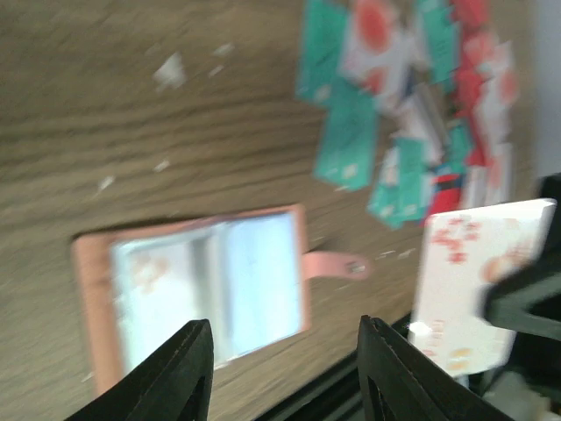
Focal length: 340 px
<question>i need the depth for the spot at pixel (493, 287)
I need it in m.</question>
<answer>0.140 meters, roughly.</answer>
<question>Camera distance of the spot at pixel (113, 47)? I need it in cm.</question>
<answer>Somewhere near 19.1 centimeters.</answer>
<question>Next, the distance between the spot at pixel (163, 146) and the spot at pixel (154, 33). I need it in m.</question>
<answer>It comes to 0.067 meters.</answer>
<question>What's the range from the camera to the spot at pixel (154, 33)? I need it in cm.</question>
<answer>Depth: 20.4 centimeters.</answer>
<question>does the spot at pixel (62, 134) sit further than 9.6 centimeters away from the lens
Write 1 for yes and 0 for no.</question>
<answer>1</answer>
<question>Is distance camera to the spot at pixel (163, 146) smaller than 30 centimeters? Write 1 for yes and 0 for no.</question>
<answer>1</answer>
